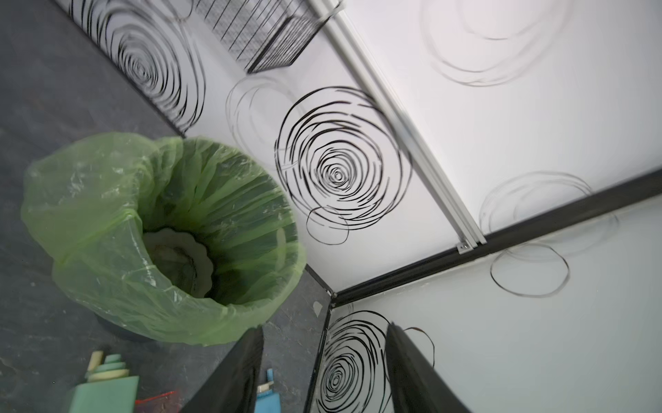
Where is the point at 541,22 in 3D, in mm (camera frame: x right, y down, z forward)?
(319, -251, 339)

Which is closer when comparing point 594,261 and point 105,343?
point 105,343

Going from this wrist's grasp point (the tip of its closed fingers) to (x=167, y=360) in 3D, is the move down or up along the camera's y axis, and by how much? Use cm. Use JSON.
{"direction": "down", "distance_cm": 17.0}

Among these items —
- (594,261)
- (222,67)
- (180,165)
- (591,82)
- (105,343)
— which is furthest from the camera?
(222,67)

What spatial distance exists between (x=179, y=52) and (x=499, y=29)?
0.599 meters

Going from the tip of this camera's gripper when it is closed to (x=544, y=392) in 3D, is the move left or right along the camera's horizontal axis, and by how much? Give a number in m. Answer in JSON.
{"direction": "right", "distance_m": 0.301}

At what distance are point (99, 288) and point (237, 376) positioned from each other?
213mm

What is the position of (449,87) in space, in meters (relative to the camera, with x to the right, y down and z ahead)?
(0.219, -0.192, 0.403)

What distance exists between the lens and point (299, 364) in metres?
0.522

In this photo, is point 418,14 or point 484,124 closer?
point 418,14

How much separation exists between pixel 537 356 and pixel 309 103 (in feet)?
1.828

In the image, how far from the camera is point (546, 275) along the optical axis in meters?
0.418

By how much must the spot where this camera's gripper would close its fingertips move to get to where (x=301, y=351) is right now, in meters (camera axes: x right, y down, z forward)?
(-0.053, 0.270, 0.448)

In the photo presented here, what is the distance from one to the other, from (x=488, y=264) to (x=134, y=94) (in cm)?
84.8

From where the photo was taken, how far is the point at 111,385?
0.818ft

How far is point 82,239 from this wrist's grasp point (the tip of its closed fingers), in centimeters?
23.5

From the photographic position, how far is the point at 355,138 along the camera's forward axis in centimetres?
49.3

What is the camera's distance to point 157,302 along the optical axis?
0.186 meters

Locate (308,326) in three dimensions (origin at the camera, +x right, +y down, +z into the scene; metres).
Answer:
(-0.040, 0.288, 0.590)

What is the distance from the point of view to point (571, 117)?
383mm

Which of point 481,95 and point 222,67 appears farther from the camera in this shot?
point 222,67

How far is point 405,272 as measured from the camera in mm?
611

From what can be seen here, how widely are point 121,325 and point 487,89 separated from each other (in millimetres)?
577

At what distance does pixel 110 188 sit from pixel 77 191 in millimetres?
50

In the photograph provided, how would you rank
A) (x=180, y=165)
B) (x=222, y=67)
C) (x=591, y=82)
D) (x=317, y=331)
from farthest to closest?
1. (x=317, y=331)
2. (x=222, y=67)
3. (x=591, y=82)
4. (x=180, y=165)

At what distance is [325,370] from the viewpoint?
594 millimetres

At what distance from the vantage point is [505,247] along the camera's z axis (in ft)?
1.608
